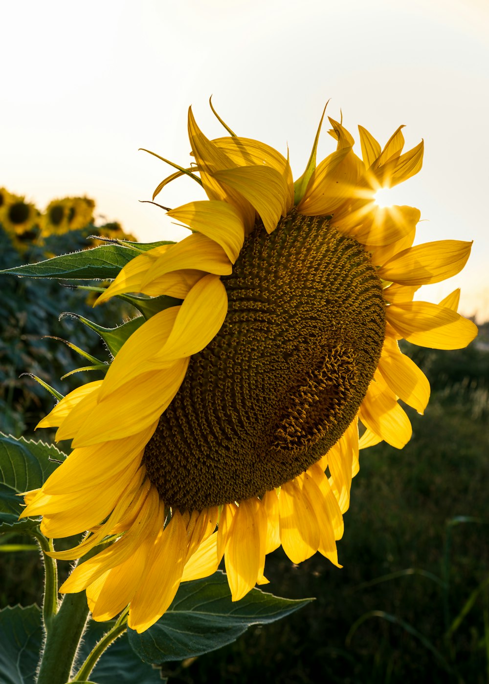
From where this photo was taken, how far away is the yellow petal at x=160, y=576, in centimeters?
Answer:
Roughly 50.1 centimeters.
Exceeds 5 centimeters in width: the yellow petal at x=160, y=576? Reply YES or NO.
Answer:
NO
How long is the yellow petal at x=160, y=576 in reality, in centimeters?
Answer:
6.4 centimeters.
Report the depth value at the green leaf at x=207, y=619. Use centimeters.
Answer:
Close to 53.1 centimeters.
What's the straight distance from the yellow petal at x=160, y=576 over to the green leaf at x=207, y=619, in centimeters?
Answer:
~5.0 centimeters
